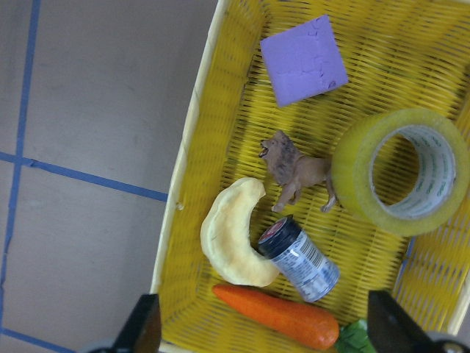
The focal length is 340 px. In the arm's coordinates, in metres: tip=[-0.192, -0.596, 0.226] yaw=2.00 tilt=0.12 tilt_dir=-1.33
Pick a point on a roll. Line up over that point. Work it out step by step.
Roll: at (438, 193)
Going straight down, the gripper lands at: (272, 213)
Offset right in the picture ≈ 0.151 m
Offset up in the picture ≈ 0.028 m
Picture right, in the arm's axes = (cos(yaw), sin(yaw)) = (cos(2.00), sin(2.00)) = (-0.416, 0.909)
Picture up, in the arm's axes = (-sin(yaw), cos(yaw)) = (-0.909, -0.416)
Move = offset right × picture right + offset up × picture up = 0.151 × (-0.416, 0.909) + 0.028 × (-0.909, -0.416) = (-0.088, 0.126) m
Goal = tip + move = (-0.192, -0.596) + (-0.088, 0.126) = (-0.280, -0.470) m
Distance to move = √((-0.088)² + 0.126²) = 0.154 m
Lined up before the move (within 0.02 m)? 0.154 ≥ 0.02, so no
